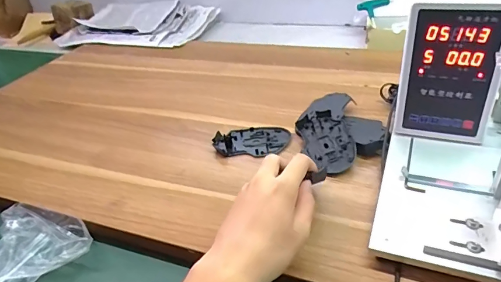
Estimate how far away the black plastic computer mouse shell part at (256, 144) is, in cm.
58.8
